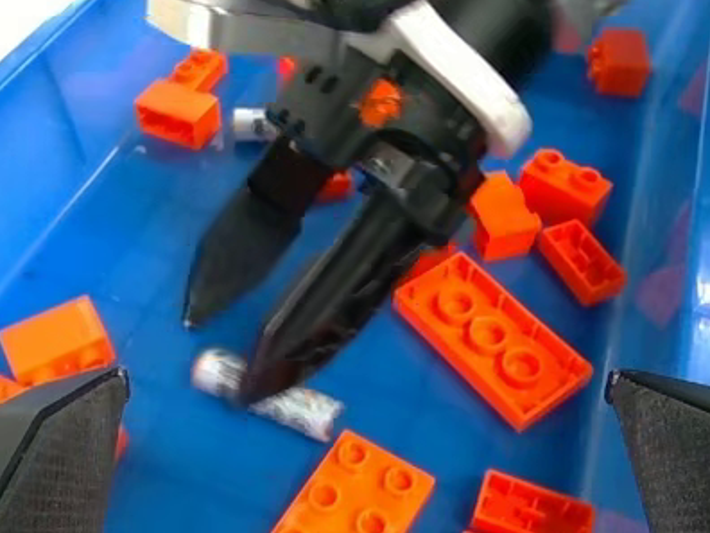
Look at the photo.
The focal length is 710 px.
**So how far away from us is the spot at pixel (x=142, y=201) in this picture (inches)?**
10.4

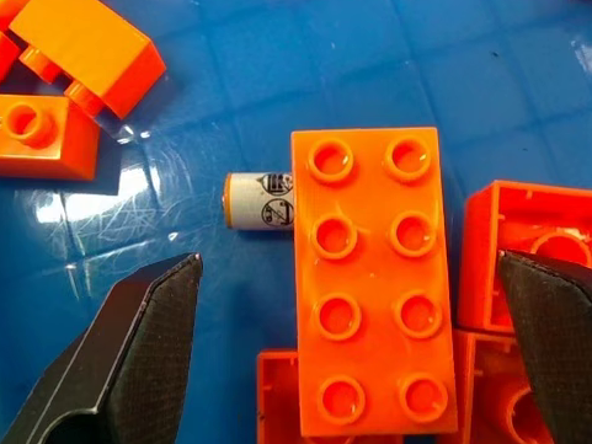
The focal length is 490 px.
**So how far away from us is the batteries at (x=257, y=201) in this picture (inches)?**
4.4

